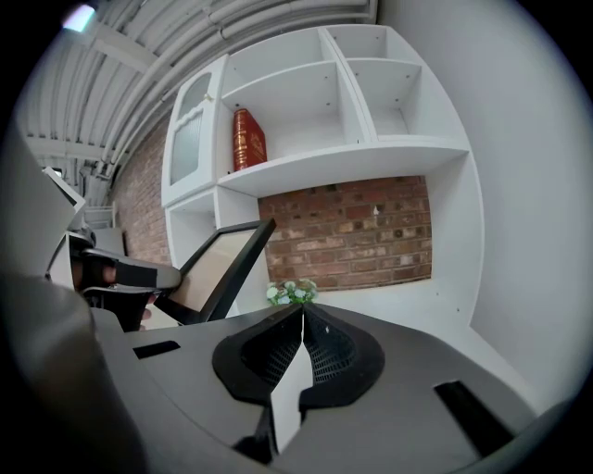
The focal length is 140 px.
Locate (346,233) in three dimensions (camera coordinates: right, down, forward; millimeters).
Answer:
(182, -12, 565)

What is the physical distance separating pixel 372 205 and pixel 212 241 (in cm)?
55.8

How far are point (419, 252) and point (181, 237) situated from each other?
97.5 cm

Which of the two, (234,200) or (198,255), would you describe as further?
(234,200)

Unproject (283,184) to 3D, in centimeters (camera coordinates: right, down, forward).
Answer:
(-6.2, -17.0, 43.9)

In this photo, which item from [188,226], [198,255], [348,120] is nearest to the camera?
[198,255]

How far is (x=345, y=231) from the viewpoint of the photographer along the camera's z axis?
1.854 ft

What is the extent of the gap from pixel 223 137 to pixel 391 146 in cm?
46.5

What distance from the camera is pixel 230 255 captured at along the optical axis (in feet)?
0.478

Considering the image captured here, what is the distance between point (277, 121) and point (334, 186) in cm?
37.0

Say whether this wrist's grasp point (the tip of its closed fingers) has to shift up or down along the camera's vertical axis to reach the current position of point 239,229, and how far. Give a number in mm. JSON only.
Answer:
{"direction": "up", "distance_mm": 64}

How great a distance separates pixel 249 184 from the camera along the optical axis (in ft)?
1.275

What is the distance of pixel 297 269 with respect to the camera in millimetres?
626

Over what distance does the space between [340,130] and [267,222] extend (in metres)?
0.540

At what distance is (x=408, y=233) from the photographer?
50.8cm

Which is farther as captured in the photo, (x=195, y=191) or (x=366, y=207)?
(x=366, y=207)

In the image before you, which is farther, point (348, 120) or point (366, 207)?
point (366, 207)

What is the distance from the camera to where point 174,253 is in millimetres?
406

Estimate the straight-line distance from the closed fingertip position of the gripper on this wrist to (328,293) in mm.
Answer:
472

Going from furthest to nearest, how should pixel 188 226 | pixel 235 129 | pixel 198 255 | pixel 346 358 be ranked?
1. pixel 188 226
2. pixel 235 129
3. pixel 198 255
4. pixel 346 358

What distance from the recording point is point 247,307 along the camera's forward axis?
1.319 ft

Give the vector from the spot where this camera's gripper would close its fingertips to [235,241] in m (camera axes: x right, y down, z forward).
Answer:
(-0.077, -0.047, 0.061)

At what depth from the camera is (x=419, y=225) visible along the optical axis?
19.41 inches

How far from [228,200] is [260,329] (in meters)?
0.401

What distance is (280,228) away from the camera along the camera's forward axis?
624mm

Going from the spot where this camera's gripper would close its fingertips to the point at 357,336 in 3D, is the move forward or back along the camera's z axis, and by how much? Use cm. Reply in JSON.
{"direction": "back", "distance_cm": 4.7}

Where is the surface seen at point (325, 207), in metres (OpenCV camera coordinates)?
(0.099, -0.121, 0.572)
